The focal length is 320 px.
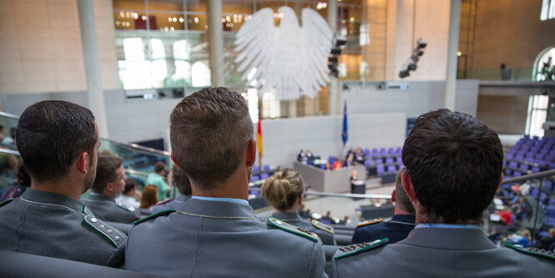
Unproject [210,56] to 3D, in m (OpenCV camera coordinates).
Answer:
(-2.70, -3.34, 12.99)

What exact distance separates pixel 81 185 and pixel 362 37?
1600cm

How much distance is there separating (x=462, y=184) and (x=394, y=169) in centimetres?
1200

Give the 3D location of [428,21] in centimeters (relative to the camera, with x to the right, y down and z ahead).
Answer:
(755, -588, 1606)

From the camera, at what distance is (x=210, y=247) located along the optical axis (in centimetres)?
77

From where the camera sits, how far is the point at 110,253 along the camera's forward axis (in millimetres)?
1034

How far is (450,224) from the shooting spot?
2.75 feet

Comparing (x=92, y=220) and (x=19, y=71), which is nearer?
(x=92, y=220)

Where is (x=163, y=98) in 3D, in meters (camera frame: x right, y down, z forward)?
(-4.36, -1.56, 12.24)

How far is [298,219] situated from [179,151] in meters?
1.51

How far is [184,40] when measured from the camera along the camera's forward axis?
12.6 metres

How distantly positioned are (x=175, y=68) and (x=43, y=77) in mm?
4259

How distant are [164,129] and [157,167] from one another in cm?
727

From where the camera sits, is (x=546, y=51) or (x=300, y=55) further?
(x=300, y=55)

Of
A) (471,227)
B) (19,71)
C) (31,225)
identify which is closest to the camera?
(471,227)

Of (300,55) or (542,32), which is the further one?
(300,55)

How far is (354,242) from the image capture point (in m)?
1.64

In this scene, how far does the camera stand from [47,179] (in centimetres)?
114

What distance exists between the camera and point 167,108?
1194cm

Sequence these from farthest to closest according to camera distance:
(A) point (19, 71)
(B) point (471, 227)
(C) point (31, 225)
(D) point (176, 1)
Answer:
(D) point (176, 1), (A) point (19, 71), (C) point (31, 225), (B) point (471, 227)

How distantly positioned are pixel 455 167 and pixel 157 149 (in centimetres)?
1215

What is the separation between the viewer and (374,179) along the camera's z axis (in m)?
12.0

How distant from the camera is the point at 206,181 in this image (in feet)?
2.86
